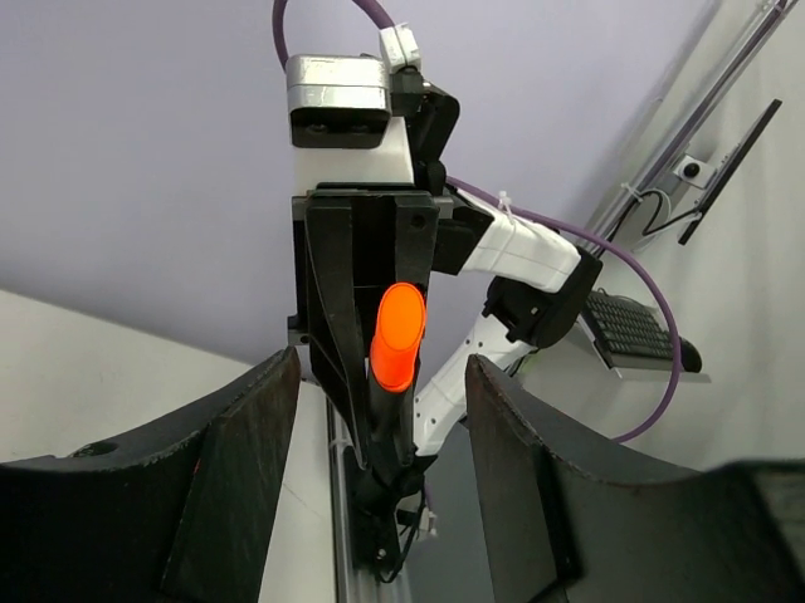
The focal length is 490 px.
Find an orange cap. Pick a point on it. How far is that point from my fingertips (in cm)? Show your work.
Where the fingertips would meet: at (381, 363), depth ≈ 14.9 cm
Orange cap: at (400, 313), depth ≈ 17.0 cm
Ahead = object depth − fingertip depth = 17.0 − 14.9 = 2.1 cm
Right of the fingertips ≈ 0.6 cm
Down from the fingertips ≈ -1.5 cm
Distance = √(ahead² + right² + down²) = √(2.1² + 0.6² + (-1.5)²) = 2.6 cm
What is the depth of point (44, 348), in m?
0.659
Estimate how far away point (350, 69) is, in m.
0.196
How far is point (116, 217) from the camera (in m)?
0.731
